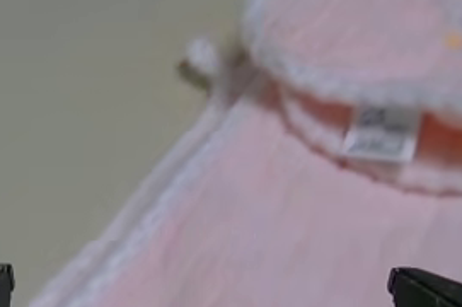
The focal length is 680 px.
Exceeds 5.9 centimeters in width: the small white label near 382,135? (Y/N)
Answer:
N
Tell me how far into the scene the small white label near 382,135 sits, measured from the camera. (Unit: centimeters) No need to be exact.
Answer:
26
